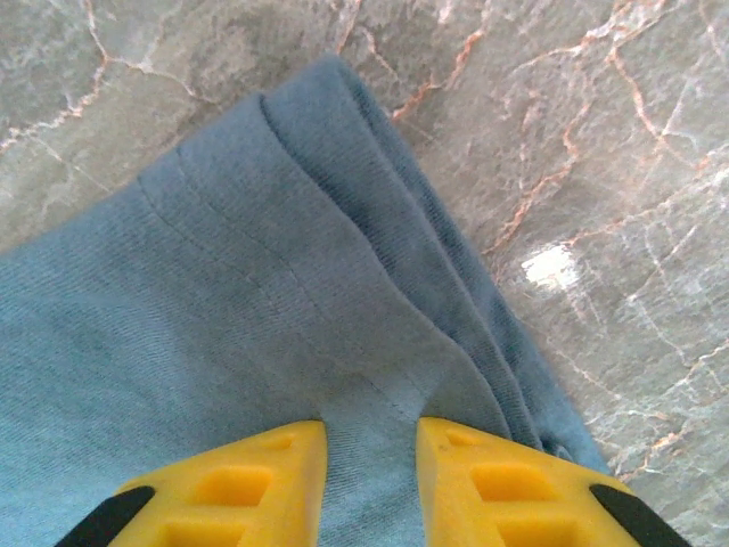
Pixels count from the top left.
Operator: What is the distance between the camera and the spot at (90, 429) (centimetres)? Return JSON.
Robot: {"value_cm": 8.5}
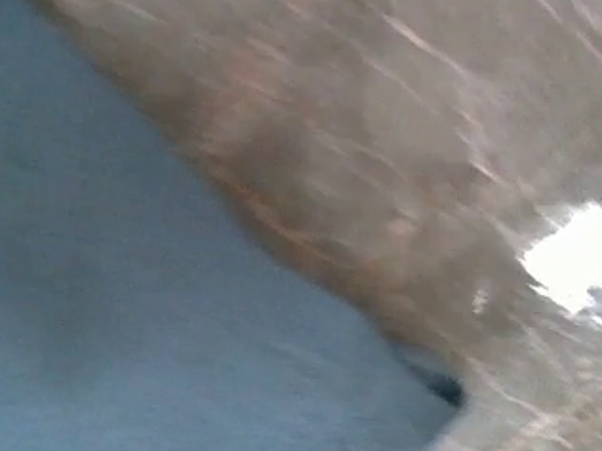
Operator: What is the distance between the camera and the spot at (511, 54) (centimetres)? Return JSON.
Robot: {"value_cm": 9.9}
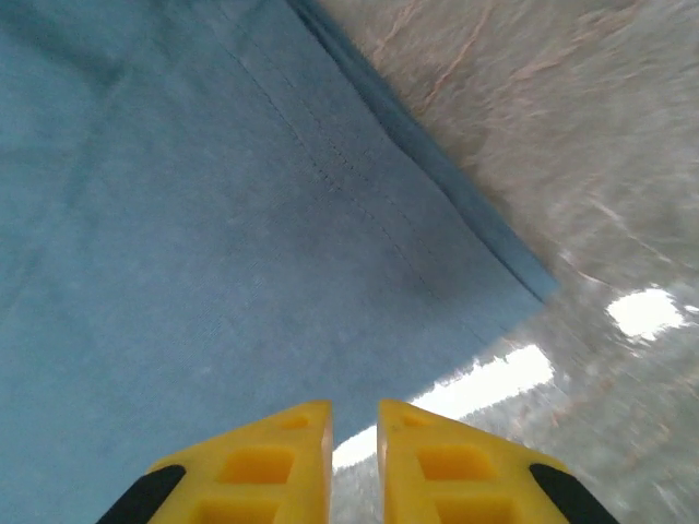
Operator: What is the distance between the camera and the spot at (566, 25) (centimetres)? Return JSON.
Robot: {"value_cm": 9.8}
